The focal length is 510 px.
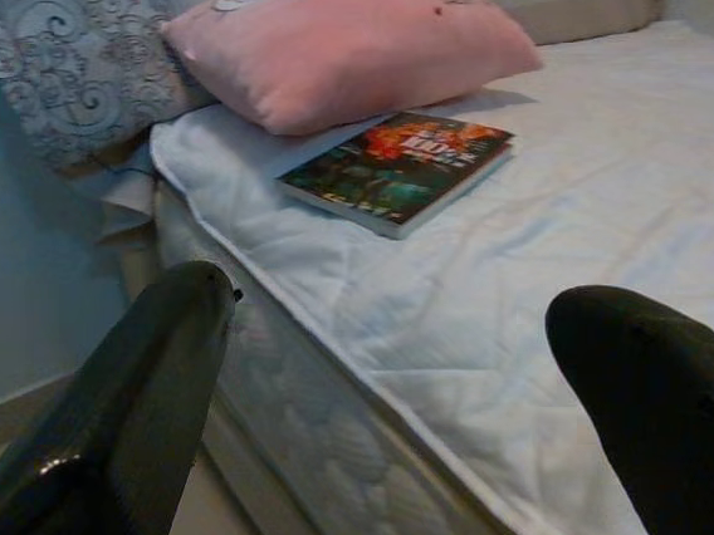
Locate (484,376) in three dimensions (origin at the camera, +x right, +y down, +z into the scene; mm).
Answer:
(76, 65, 306)

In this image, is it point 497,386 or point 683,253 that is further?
point 683,253

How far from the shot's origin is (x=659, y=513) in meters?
0.076

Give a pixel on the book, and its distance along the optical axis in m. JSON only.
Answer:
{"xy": [397, 168], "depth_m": 0.467}

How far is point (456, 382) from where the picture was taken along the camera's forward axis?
12.32 inches

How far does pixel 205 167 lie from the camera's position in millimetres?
553

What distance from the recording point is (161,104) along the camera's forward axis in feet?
1.982

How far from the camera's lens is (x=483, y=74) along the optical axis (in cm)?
60.7

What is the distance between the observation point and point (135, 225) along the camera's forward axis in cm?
69.1

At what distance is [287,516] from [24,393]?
1.990 feet

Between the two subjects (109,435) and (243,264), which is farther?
(243,264)

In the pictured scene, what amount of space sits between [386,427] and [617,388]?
0.284m

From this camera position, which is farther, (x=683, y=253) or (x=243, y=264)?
(x=243, y=264)

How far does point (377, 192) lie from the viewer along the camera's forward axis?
0.434 m

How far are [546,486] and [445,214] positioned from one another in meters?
0.230

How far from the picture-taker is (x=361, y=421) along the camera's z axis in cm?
37.5

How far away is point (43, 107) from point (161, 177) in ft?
0.479

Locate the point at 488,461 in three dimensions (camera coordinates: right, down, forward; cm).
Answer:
(7.2, 10.6, 27.9)
